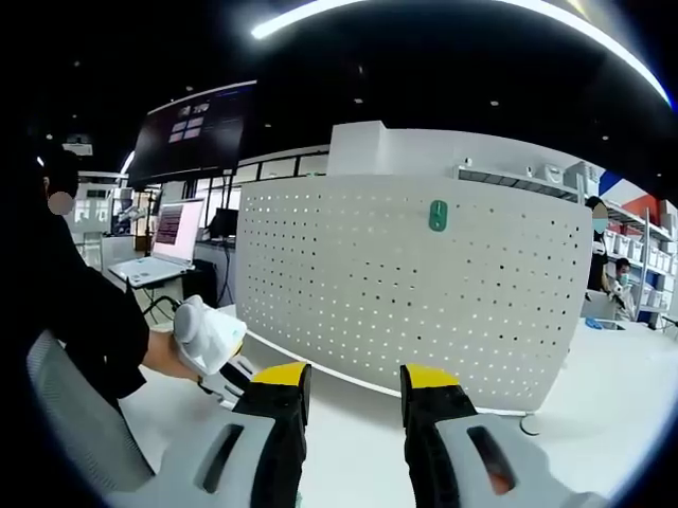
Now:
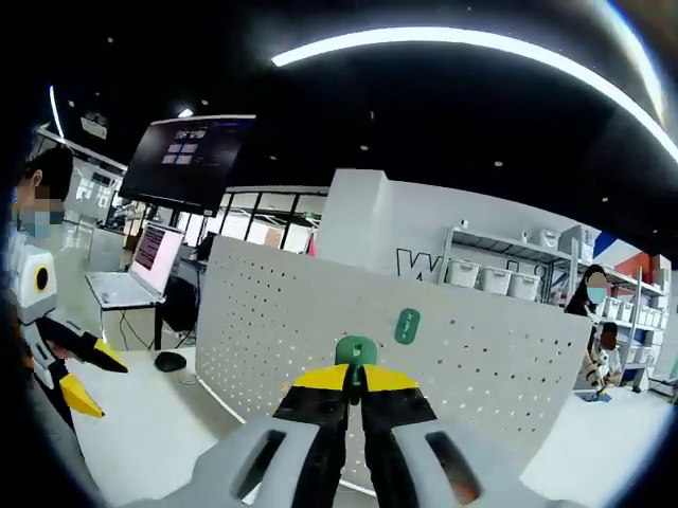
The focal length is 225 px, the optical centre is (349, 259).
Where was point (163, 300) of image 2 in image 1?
[193, 267]
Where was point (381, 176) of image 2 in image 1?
[380, 125]
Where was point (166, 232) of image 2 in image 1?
[185, 204]
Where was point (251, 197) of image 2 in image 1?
[252, 169]
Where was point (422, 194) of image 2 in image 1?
[423, 138]
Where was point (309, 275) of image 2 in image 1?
[344, 191]
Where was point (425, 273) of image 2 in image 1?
hidden
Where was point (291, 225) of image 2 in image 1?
hidden
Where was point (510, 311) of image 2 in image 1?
[520, 197]
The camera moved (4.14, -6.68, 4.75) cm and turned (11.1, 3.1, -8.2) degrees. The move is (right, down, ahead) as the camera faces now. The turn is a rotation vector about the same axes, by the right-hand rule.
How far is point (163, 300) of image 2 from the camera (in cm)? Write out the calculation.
In image 1: (193, 267)
Lens distortion: too large to triangulate
Depth ~ 53.7 cm
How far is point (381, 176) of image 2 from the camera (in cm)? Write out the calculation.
In image 1: (380, 125)
Lens distortion: too large to triangulate
Depth ~ 290.9 cm
